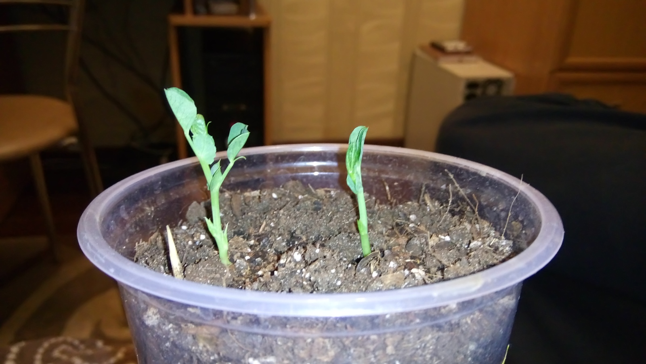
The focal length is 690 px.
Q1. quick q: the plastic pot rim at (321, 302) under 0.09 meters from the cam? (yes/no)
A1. No

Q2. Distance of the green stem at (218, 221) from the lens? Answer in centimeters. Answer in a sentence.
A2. Seen from the camera, the green stem at (218, 221) lies at a depth of 18.2 centimeters.

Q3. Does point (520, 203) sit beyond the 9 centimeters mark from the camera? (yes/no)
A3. Yes

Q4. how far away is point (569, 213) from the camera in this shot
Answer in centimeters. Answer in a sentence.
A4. Seen from the camera, point (569, 213) lies at a depth of 25.6 centimeters.

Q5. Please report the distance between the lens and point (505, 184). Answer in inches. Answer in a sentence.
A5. The z-distance from the camera to point (505, 184) is 8.2 inches.

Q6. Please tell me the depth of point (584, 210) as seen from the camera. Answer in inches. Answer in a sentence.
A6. Relative to the camera, point (584, 210) sits at a depth of 9.9 inches.

